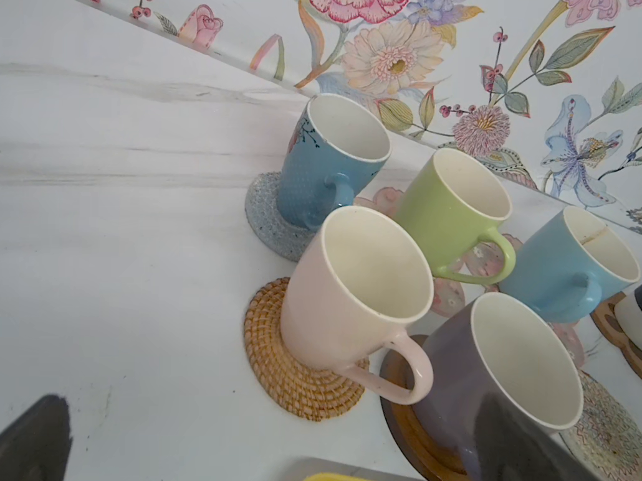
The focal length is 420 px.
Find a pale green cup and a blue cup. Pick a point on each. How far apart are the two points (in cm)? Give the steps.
Pale green cup: at (455, 206), depth ≈ 36.6 cm
Blue cup: at (351, 131), depth ≈ 38.7 cm
Difference across the image ≈ 10.7 cm
Depth difference = 38.7 − 36.6 = 2.1 cm
Straight-line distance = √(difference across the image² + depth difference²) = √(10.7² + 2.1²) = 10.9 cm
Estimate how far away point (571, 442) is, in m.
0.369
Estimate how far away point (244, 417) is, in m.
0.283
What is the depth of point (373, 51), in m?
0.594
